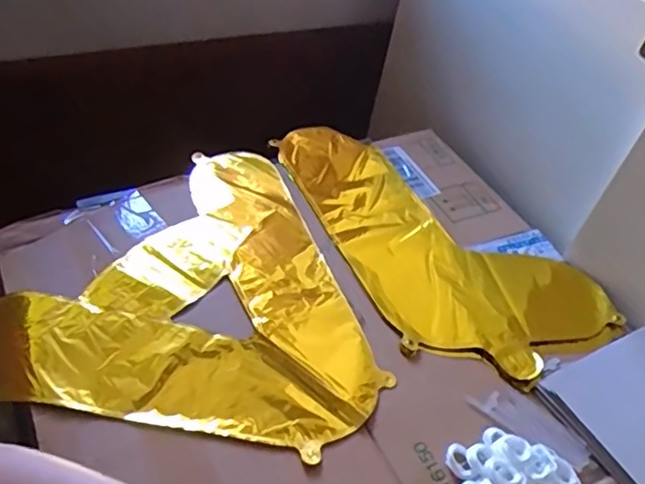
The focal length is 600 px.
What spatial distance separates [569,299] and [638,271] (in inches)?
2.85

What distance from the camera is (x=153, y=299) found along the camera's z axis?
573 millimetres

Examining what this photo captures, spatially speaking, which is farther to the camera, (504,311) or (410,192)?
(410,192)

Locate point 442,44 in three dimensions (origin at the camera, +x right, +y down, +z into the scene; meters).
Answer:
(0.219, -0.362, 1.120)

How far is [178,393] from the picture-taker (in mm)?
523

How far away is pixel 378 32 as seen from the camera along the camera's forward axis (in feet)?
3.434

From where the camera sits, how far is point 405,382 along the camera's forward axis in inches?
22.17

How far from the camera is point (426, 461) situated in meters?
0.510

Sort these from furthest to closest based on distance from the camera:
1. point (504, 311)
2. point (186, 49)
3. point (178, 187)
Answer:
1. point (186, 49)
2. point (178, 187)
3. point (504, 311)

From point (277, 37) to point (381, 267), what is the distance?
1.855 feet

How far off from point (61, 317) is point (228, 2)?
765 mm

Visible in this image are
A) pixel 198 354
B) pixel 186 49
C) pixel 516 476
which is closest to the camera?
pixel 516 476

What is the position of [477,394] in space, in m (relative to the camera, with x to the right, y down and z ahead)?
(0.142, 0.139, 0.561)

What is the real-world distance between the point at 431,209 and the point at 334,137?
174 millimetres

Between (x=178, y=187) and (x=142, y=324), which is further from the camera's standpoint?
(x=178, y=187)

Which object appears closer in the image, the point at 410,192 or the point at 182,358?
the point at 182,358

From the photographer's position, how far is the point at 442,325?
0.610 m

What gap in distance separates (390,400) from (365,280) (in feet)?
0.454

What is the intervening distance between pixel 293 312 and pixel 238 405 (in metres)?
0.114

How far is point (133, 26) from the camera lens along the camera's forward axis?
42.23 inches

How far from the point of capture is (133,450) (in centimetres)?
48.8

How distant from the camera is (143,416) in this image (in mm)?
493

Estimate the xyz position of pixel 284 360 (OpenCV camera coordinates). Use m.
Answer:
(-0.036, 0.109, 0.557)
